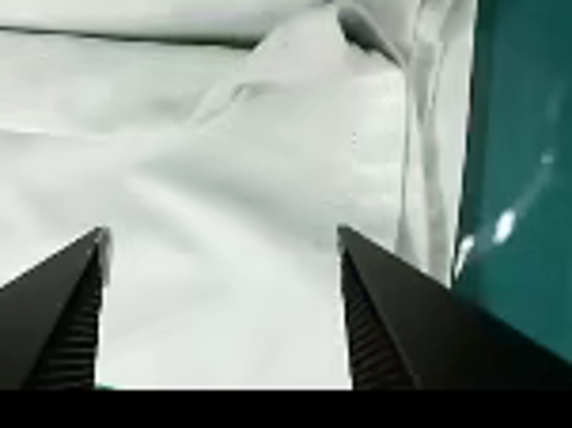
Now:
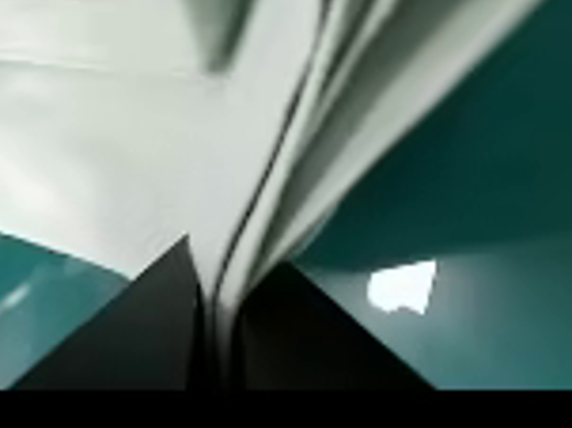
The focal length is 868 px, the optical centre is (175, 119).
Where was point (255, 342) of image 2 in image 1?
on the gripper
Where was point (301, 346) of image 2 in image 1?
on the gripper
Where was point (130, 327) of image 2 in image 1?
on the gripper
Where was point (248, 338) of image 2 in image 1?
on the gripper
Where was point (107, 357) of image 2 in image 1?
on the gripper
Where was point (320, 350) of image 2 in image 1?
on the gripper
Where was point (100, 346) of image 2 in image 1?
on the gripper
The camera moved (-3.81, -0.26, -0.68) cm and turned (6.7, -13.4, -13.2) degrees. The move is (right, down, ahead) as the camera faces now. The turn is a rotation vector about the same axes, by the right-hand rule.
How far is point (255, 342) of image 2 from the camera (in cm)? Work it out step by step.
Match in image 1: it moves with the camera, so can't triangulate
Estimated depth ≈ 11.8 cm
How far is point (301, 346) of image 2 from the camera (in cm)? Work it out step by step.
Match in image 1: it moves with the camera, so can't triangulate
Estimated depth ≈ 11.4 cm
